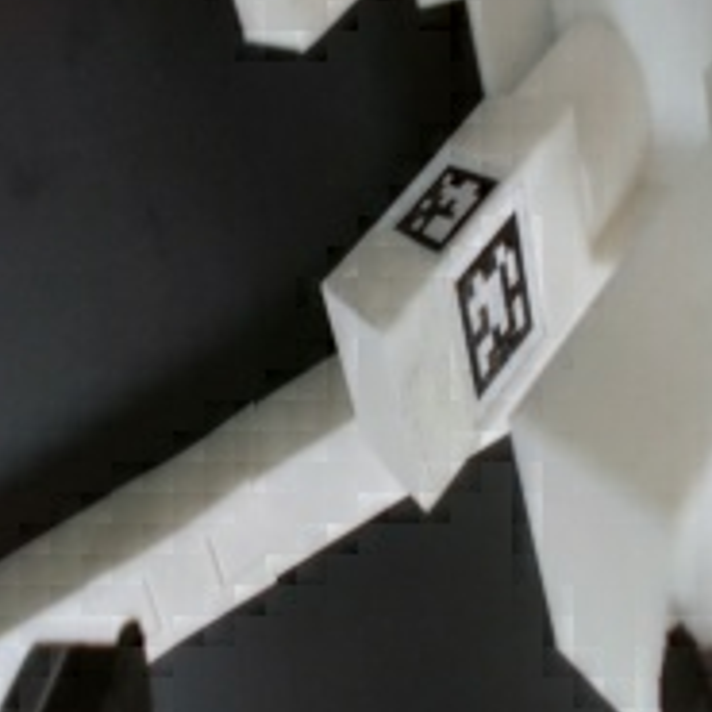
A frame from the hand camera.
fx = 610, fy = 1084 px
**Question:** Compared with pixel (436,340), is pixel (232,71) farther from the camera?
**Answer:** yes

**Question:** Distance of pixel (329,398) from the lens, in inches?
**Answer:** I'd estimate 7.7 in.

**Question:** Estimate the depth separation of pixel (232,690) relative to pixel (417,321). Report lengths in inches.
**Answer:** Just about 3.6 in.

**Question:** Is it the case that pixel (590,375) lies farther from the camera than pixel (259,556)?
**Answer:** no

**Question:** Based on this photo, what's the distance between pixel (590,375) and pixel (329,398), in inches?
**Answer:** That's roughly 3.7 in.

